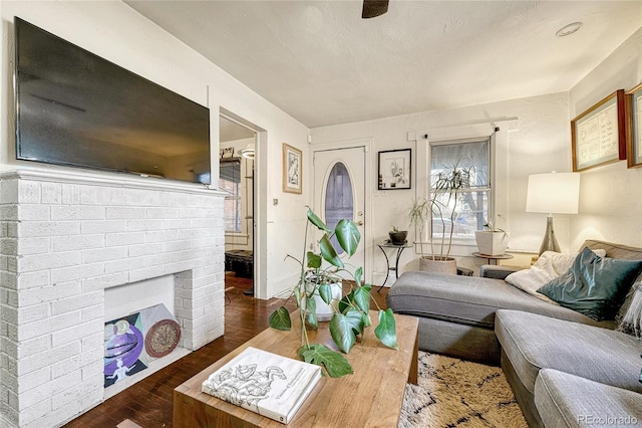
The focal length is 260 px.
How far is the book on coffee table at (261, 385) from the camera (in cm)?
84.0
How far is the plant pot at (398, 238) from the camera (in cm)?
327.9
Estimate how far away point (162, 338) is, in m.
1.830
